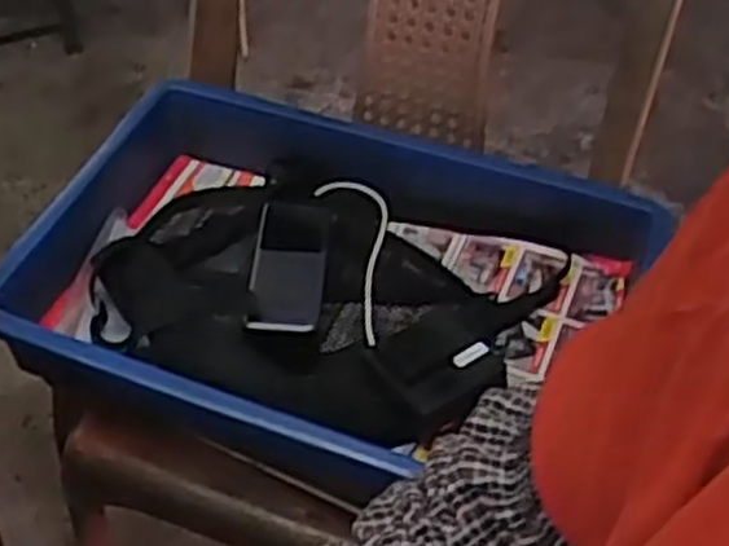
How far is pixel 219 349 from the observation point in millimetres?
693

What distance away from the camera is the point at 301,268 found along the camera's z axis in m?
0.734

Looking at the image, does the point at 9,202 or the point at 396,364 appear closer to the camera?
the point at 396,364

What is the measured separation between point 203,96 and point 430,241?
0.222 meters

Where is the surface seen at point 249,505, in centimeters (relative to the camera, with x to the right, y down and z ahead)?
(-8.3, 16.8, 72.0)

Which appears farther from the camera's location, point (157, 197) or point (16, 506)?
point (16, 506)

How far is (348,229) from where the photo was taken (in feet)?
2.615

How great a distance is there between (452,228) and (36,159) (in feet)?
3.438

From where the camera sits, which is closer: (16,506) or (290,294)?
(290,294)

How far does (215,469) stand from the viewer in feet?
2.377

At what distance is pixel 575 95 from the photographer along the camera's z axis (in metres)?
1.604

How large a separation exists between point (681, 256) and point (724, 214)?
2.0 cm

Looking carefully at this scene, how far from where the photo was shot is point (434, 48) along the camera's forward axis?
2.735ft

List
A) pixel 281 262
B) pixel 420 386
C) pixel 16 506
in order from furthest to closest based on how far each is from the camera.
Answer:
1. pixel 16 506
2. pixel 281 262
3. pixel 420 386

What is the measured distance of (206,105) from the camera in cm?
81.6

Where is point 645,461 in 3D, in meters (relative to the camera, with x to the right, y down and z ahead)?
(0.082, 0.055, 0.295)

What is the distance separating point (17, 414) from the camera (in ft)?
4.121

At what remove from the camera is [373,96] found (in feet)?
2.918

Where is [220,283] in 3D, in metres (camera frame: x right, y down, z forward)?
(-0.111, 0.009, 0.767)

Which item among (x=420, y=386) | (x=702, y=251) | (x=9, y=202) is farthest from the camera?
(x=9, y=202)

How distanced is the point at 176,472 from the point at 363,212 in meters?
0.249

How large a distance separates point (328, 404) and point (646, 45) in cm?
34.2

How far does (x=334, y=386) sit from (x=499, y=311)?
0.140 metres
